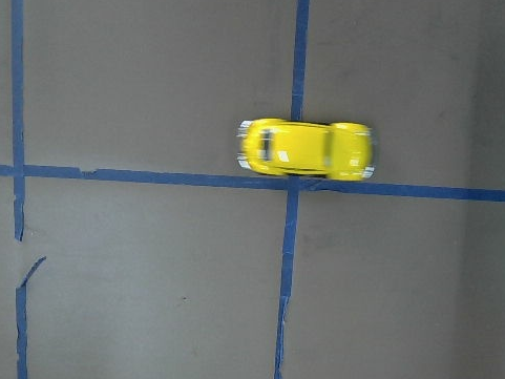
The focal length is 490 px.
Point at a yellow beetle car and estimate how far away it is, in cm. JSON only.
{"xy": [277, 146], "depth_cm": 40.3}
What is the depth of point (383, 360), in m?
0.456
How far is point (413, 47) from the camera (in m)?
0.411
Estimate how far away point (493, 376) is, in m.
0.457
